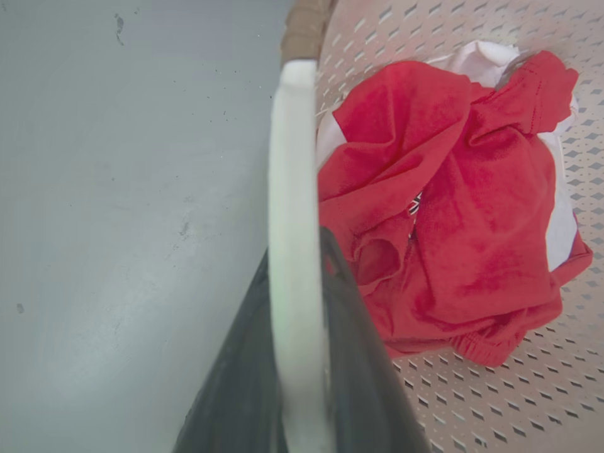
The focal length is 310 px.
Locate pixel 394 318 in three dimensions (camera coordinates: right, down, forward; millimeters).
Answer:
(65, 65, 217)

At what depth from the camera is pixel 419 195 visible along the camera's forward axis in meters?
0.219

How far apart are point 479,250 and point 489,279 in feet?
0.075

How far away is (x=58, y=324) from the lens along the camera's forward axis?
0.325 m

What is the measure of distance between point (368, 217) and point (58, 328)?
341 mm

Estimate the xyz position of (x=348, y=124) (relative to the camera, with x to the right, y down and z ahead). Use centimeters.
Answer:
(3.4, -7.5, 22.3)

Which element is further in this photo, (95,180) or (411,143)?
(95,180)

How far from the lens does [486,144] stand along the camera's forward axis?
0.219 metres

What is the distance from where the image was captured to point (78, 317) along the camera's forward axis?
32.9 centimetres

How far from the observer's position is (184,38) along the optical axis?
0.440 m

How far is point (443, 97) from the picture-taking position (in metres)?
0.202

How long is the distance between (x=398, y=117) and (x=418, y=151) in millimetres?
35

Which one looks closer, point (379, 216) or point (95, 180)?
point (379, 216)

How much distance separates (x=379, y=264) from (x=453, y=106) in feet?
0.390

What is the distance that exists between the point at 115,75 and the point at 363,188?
430 mm

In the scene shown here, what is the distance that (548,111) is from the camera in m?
0.224

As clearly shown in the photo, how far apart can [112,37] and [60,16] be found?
7.7 cm

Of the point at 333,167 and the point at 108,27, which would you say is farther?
the point at 108,27

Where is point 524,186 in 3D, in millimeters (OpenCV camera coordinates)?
(158, -28, 212)

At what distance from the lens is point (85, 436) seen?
0.995 ft

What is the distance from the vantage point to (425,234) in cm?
21.9
